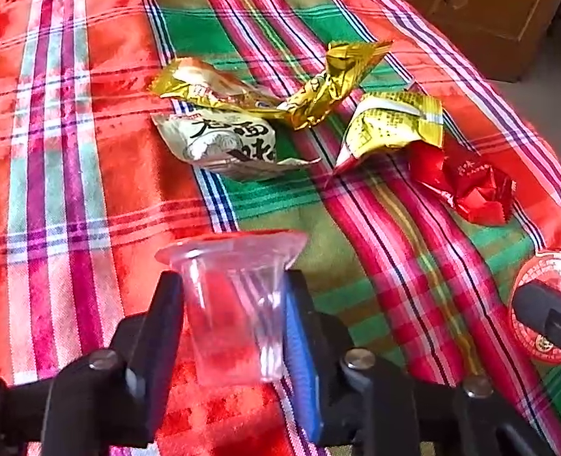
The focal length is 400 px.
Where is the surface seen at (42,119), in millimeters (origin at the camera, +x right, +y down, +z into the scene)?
(-115, -51, 165)

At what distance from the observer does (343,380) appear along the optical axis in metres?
0.078

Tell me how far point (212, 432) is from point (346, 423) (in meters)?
0.061

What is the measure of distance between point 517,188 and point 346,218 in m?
0.123

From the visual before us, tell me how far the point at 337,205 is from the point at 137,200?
0.087 metres

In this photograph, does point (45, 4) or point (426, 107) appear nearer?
point (426, 107)

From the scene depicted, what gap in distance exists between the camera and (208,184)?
0.169 meters

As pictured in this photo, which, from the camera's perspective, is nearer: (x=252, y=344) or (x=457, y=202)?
(x=252, y=344)

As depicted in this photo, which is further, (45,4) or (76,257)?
(45,4)

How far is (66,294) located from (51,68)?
137 mm

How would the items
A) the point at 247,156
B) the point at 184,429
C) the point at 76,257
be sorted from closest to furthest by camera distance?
the point at 184,429 < the point at 76,257 < the point at 247,156

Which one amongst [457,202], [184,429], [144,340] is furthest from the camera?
[457,202]

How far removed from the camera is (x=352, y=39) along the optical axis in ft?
0.912

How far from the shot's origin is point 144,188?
0.159m

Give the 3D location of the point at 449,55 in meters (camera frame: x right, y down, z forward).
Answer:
(0.149, -0.140, 0.297)

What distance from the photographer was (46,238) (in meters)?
0.135

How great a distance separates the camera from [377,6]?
32.0cm

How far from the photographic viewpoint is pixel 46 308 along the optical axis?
120mm

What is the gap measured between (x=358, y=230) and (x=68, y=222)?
0.120 m

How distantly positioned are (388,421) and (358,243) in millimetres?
109

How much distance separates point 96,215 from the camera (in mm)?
146

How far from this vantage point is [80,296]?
0.417 feet

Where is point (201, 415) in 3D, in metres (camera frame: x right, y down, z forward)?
(-0.023, 0.060, 0.115)
